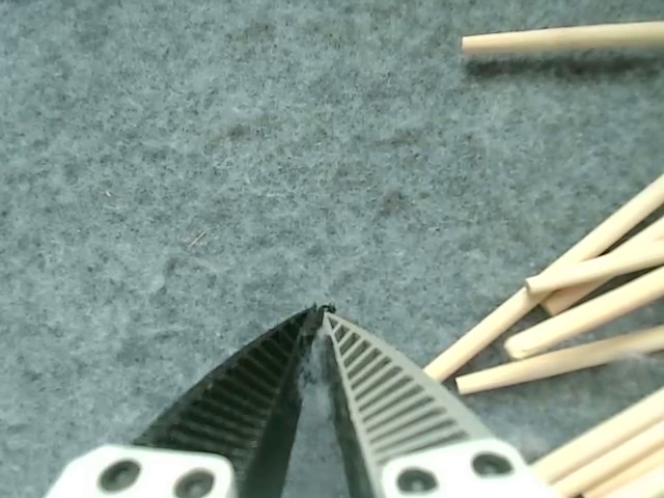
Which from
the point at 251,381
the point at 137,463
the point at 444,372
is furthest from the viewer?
the point at 444,372

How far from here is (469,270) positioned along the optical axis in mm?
127

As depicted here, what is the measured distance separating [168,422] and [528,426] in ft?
0.296

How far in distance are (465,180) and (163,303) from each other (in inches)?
3.67

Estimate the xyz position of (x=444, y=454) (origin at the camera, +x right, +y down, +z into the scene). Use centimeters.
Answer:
(1.8, 3.3, 7.4)

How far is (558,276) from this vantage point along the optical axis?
115 millimetres

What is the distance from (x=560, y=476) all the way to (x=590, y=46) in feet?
0.363

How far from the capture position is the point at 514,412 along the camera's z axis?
0.404 ft

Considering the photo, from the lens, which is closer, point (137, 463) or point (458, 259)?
point (137, 463)

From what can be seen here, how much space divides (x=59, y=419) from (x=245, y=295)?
67 millimetres

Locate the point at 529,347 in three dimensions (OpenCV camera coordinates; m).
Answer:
(0.047, 0.024, 0.111)

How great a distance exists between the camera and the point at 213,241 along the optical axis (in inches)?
5.39

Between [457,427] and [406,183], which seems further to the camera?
[406,183]

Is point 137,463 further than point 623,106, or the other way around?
point 623,106

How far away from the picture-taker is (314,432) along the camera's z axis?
0.127 metres

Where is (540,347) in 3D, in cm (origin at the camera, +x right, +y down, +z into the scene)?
(5.0, 2.4, 11.2)

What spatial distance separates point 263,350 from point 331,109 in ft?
0.234

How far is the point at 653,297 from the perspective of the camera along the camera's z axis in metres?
0.111

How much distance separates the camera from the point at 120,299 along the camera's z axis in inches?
5.47

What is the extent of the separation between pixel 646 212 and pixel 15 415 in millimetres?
186

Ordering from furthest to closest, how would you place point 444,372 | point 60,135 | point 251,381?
1. point 60,135
2. point 444,372
3. point 251,381

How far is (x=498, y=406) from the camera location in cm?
12.4

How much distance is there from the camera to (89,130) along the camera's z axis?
0.145 meters
